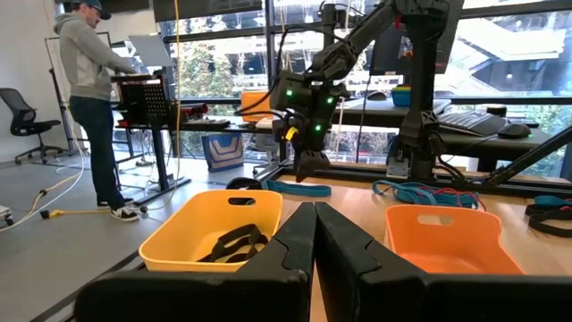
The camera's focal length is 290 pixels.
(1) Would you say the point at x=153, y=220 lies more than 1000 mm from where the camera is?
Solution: yes
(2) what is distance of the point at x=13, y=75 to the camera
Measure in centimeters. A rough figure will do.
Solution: approximately 356 cm
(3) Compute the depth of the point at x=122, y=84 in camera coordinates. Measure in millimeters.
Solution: approximately 2212 mm
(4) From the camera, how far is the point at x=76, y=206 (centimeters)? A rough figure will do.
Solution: approximately 252 cm
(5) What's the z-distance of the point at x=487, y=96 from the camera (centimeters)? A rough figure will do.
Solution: approximately 297 cm
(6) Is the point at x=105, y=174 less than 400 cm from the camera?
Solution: yes
